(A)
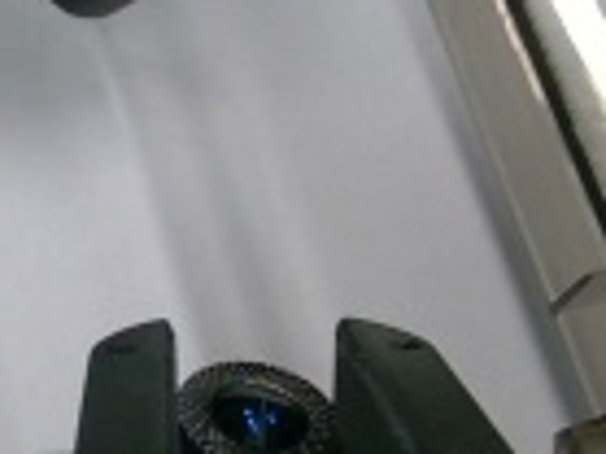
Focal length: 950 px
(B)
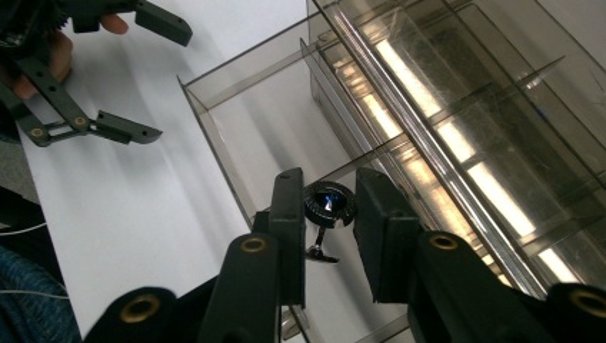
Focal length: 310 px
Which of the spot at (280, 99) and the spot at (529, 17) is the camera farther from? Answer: The spot at (280, 99)
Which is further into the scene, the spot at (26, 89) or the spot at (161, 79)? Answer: The spot at (161, 79)
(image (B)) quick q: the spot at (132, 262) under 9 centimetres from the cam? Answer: No
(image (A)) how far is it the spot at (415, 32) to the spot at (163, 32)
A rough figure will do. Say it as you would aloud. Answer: Six centimetres
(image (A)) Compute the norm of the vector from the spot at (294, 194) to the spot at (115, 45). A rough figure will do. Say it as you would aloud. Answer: Six centimetres
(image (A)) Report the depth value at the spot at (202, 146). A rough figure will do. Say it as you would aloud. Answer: Twenty-three centimetres
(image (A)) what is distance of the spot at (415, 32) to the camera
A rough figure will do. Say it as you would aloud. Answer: Twenty-five centimetres
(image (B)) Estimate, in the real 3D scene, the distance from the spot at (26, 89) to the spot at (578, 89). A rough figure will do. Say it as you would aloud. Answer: Thirty-four centimetres
